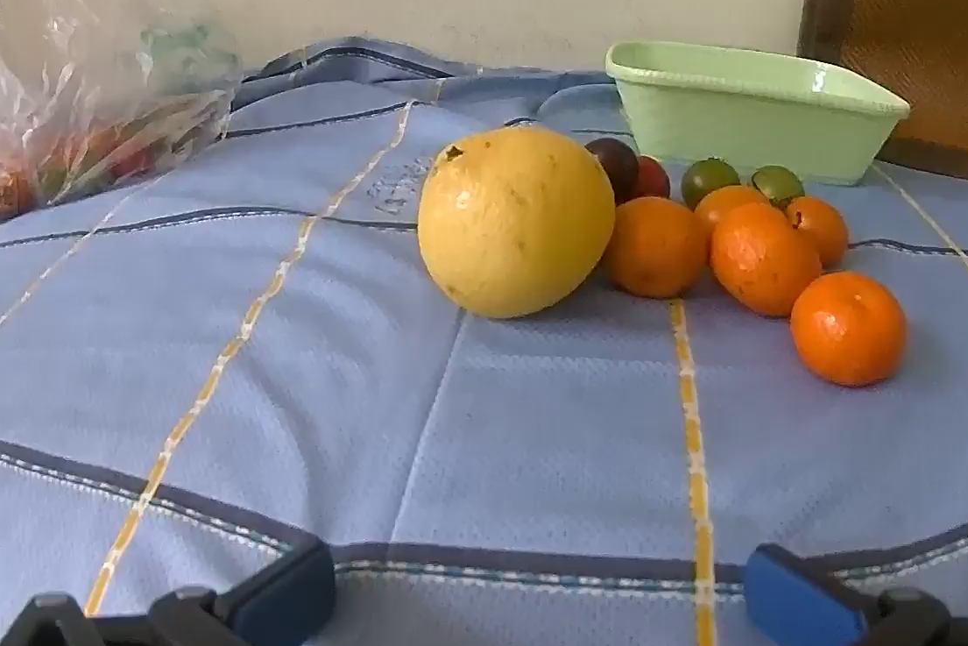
the large yellow citrus at [514, 224] width ... 2.4 inches
the light green basket at [748, 110] or the blue cloth at [495, 478] nearer camera ... The blue cloth
distance from camera to the large yellow citrus at [514, 224] ... 7.3 inches
